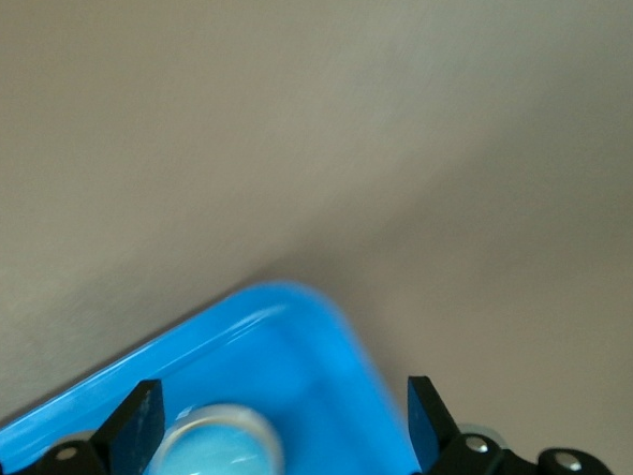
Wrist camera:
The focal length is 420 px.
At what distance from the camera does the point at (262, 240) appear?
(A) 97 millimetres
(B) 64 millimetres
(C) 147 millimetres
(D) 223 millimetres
(D)
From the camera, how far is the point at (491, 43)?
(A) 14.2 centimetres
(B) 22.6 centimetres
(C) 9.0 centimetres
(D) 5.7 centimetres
(B)
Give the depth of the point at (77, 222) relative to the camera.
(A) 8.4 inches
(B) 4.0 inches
(A)
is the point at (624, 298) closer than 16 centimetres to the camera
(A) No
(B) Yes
(A)
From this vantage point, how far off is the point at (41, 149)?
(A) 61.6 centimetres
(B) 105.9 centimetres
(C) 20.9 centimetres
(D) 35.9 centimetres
(C)
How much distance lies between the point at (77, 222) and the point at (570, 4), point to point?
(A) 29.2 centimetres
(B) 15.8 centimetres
(A)
